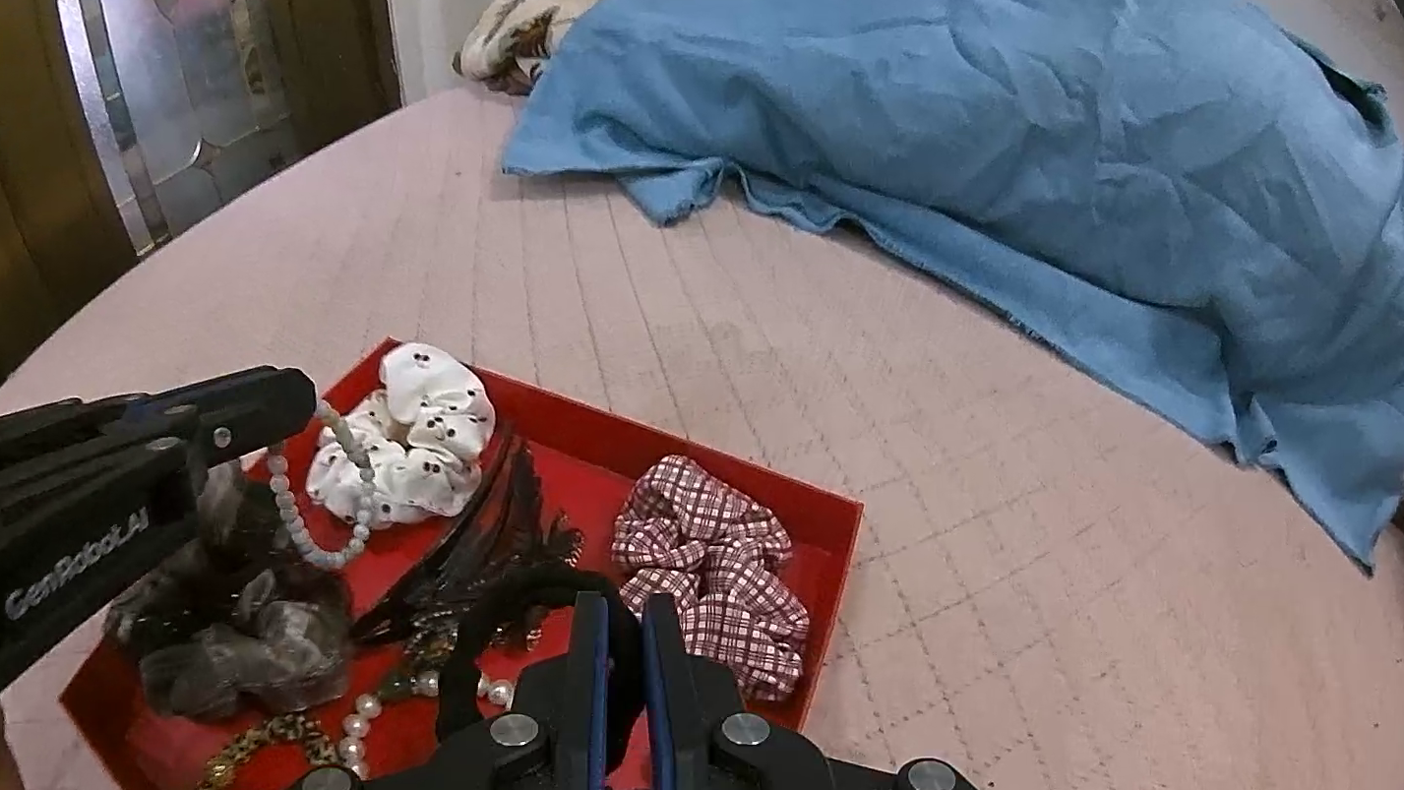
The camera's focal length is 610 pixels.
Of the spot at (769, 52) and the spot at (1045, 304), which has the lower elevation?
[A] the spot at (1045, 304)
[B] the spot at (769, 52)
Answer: [A]
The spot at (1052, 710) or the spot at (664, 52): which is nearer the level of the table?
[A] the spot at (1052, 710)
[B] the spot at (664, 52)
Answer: [A]
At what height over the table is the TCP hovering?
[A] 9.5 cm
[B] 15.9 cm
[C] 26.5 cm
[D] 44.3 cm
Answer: [A]
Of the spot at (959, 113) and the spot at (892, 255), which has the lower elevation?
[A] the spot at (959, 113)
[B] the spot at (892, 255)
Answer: [B]
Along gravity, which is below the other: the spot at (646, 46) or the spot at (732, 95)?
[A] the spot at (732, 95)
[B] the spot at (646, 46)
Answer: [A]
